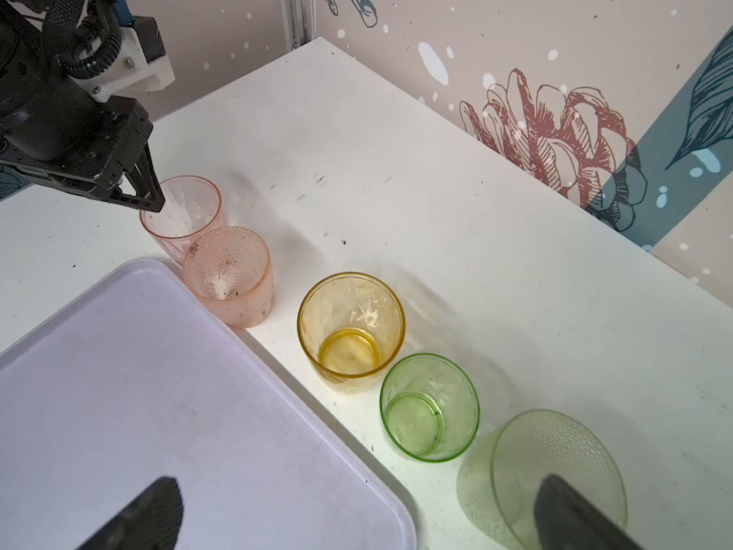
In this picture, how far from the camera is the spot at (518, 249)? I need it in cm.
43.5 cm.
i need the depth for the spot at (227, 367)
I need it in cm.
34.1 cm.
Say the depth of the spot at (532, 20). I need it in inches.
16.6 in.
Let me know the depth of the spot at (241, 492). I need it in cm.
29.1 cm.
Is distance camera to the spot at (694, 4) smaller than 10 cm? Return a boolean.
False
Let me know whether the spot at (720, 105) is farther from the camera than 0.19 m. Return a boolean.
True
